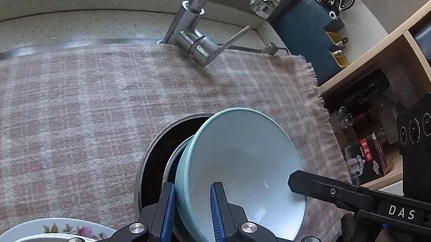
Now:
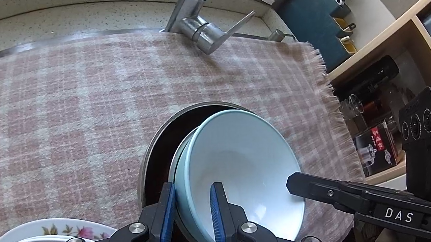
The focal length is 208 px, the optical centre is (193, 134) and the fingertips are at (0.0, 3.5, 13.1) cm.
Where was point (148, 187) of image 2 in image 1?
[144, 191]
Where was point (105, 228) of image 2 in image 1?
[103, 228]
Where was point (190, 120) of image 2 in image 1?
[184, 130]
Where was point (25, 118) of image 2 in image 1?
[28, 121]
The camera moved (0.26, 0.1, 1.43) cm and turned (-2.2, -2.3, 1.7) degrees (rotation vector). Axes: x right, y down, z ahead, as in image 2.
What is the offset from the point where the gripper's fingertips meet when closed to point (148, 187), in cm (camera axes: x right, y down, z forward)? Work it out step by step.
Same point in image 1: (144, 191)
Lens distortion: small
With the camera's turn undone = (144, 191) rotated by (2.2, 2.3, -1.7) degrees = (155, 183)
Shift in x = 155 - 148 = 7 px, too small to triangulate
Depth by eye ≈ 13.1 cm
Right of the camera ≈ -3.0 cm
Down from the camera ≈ 3.5 cm
Offset = (right, down, depth) - fingertips = (-3.0, 3.5, 13.1) - (0.0, 3.5, 13.1) = (-3.0, 0.0, 0.0) cm
Between the fingers? maybe
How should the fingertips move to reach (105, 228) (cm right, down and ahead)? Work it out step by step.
Same point in image 1: (103, 228)
Lens distortion: noticeable, but triangulation still works here
With the camera's turn undone = (103, 228) rotated by (2.2, 2.3, -1.7) degrees = (117, 220)
Shift in x = 117 - 105 = 12 px
Pixels from centre = 117 - 193 = -76 px
Depth = (focal length · move right - pixels from centre · move ahead) / shift = (208 · 0.26 - (-76) · 1.43) / 12 = (54.08 - (-108.68)) / 12 = 162.76 / 12 = 13.6 cm
Right of the camera ≈ -6.7 cm
Down from the camera ≈ 7.1 cm
Offset = (right, down, depth) - fingertips = (-6.7, 7.1, 13.6) - (0.0, 3.5, 13.1) = (-6.7, 3.6, 0.5) cm
Between the fingers? no
